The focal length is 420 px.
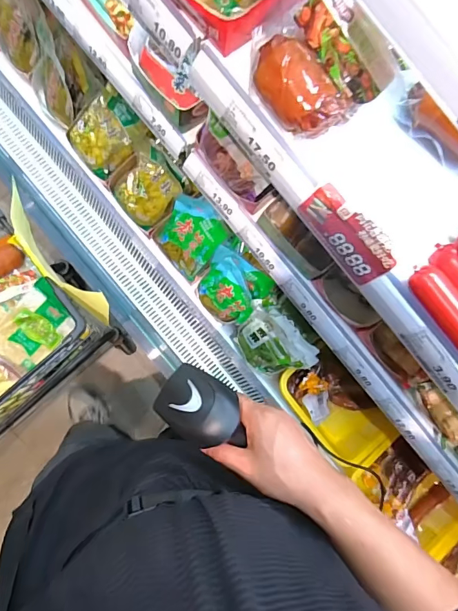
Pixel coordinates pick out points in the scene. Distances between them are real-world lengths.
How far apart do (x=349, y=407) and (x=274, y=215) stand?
1.961ft

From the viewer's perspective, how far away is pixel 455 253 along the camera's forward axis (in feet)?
1.423

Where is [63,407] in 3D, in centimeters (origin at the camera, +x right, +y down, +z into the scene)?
(-55.7, 34.4, 139.6)

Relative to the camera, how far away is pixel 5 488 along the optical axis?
1.322 metres

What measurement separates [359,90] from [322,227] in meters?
0.139

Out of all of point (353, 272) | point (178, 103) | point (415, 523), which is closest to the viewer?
point (353, 272)

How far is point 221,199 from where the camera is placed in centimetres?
71.2

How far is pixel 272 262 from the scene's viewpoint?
713 millimetres

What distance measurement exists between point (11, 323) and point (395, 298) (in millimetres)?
758

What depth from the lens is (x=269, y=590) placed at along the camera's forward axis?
26.8 cm

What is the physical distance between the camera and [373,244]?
0.437m

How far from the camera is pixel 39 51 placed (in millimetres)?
944

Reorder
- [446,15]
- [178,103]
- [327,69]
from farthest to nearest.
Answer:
1. [178,103]
2. [327,69]
3. [446,15]

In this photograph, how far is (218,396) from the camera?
436 millimetres

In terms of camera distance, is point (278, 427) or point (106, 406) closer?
point (278, 427)

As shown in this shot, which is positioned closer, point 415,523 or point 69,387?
point 415,523

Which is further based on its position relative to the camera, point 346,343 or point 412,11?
point 346,343

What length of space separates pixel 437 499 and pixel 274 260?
79.2 cm

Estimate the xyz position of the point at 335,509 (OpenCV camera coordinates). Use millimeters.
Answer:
(98, 188, 382)

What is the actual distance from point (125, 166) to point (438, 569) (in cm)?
92.0

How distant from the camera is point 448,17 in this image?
21.7 centimetres

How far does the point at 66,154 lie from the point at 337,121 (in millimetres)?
847

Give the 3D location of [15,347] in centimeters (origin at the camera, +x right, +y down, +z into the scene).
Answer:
(-44.6, 8.7, 86.6)
